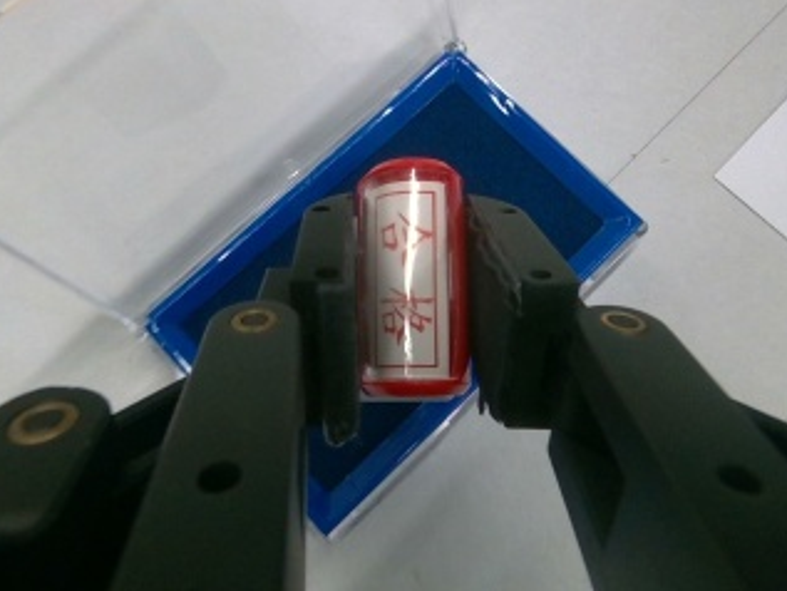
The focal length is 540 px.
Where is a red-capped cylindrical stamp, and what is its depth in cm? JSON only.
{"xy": [413, 279], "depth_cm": 10.3}
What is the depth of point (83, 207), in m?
0.182
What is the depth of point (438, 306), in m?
0.103
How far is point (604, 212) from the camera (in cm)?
16.4
